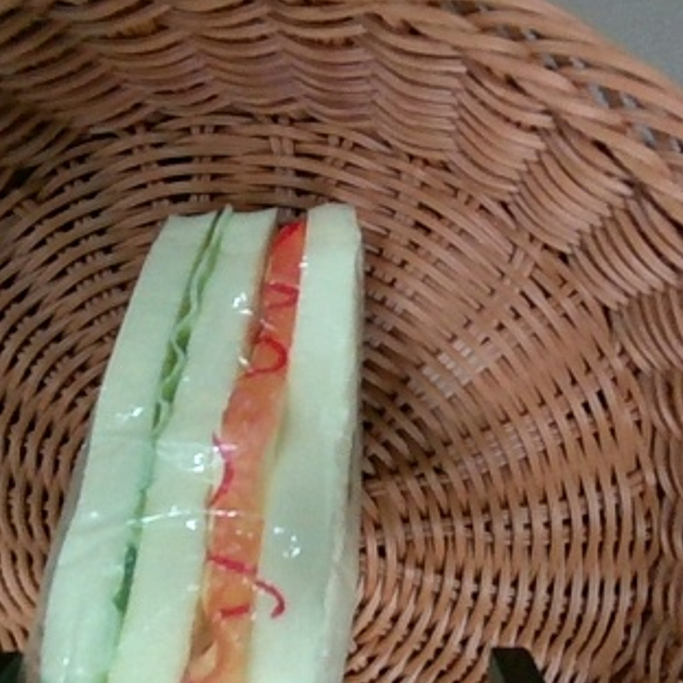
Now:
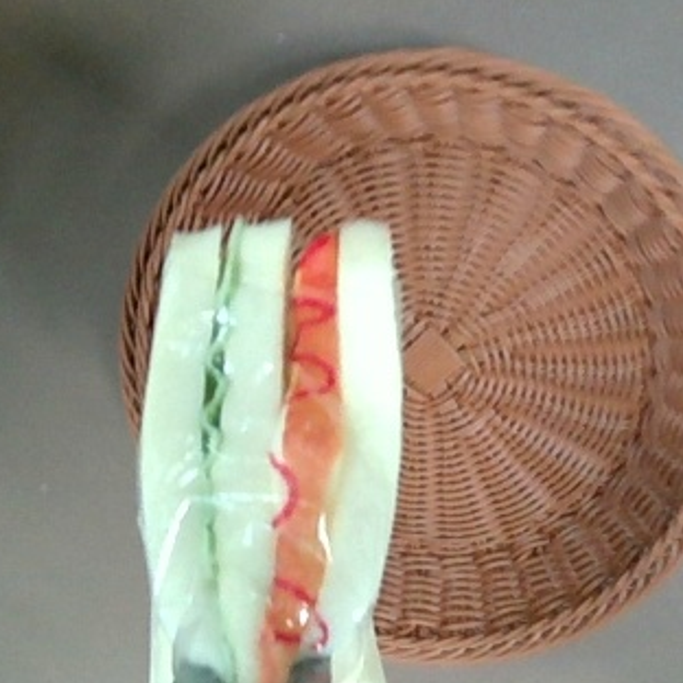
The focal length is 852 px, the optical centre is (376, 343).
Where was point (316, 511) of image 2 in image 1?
moved
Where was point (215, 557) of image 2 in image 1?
moved
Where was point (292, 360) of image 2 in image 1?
moved
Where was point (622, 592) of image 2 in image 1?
out of view
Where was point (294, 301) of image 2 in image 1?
moved
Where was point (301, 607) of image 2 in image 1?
moved
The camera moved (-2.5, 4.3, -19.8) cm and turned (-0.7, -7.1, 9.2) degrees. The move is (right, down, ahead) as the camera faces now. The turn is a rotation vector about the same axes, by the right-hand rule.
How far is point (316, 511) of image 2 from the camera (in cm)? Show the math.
Same point in image 1: it moved, so can't triangulate
Depth by eye ≈ 14.5 cm
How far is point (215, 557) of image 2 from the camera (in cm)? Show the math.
Same point in image 1: it moved, so can't triangulate
Depth by eye ≈ 14.5 cm
